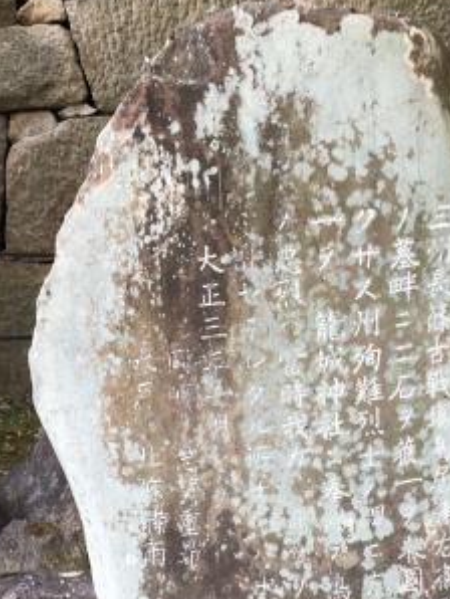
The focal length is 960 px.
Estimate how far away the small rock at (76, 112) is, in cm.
469.1
